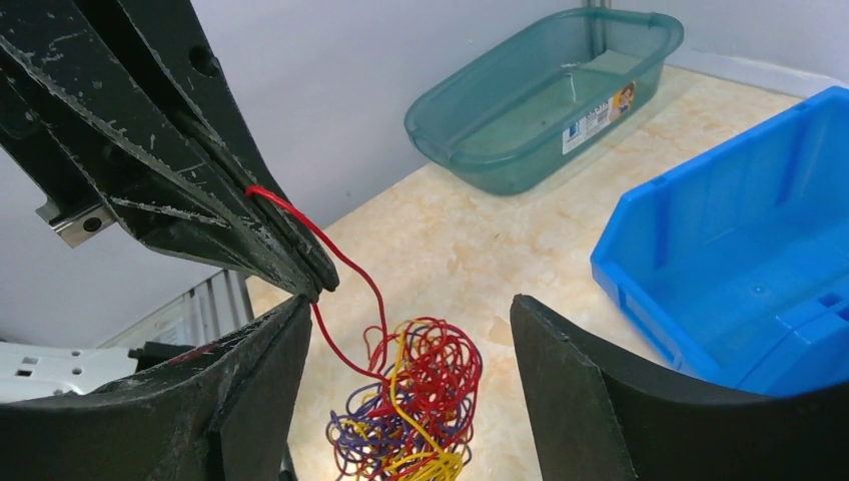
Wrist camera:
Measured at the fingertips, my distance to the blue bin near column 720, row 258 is 38.5 cm.
